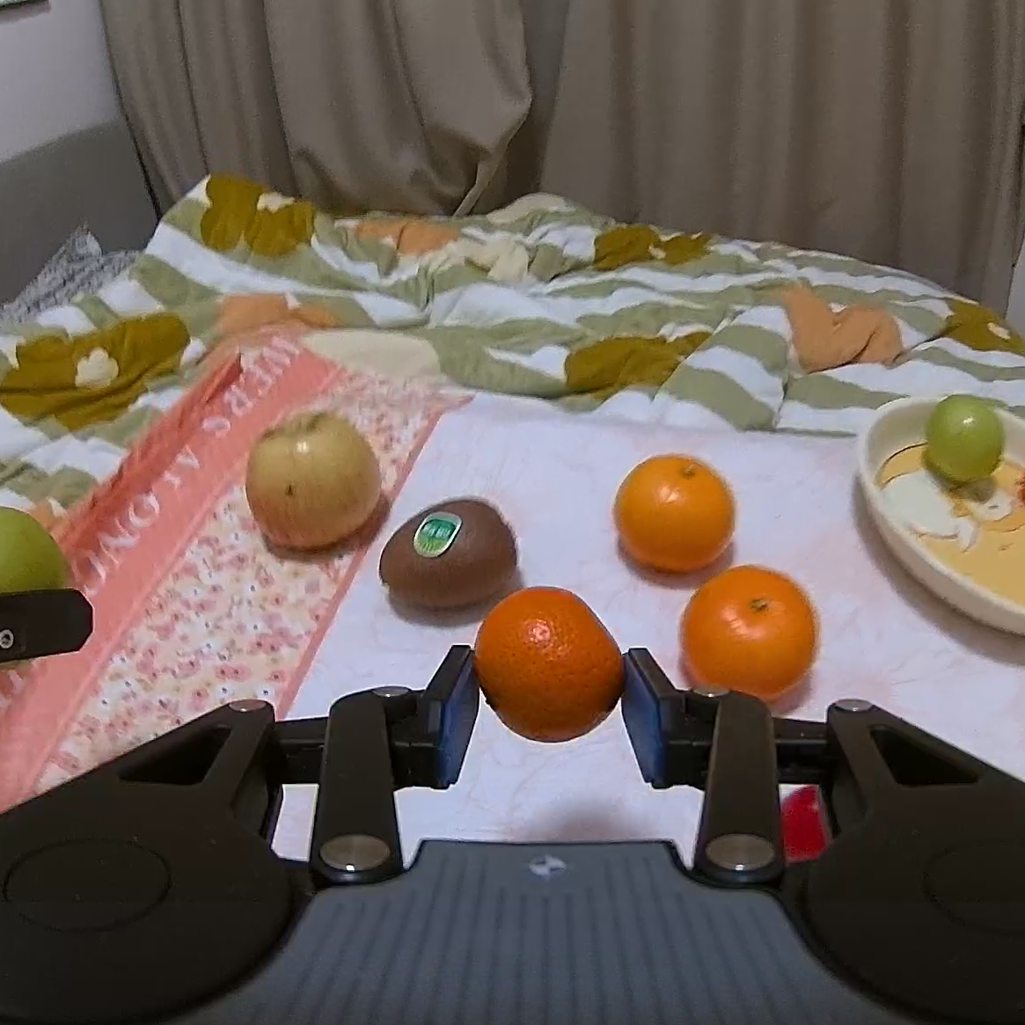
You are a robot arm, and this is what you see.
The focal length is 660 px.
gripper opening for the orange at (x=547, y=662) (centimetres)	2.9
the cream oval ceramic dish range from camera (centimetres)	38.0
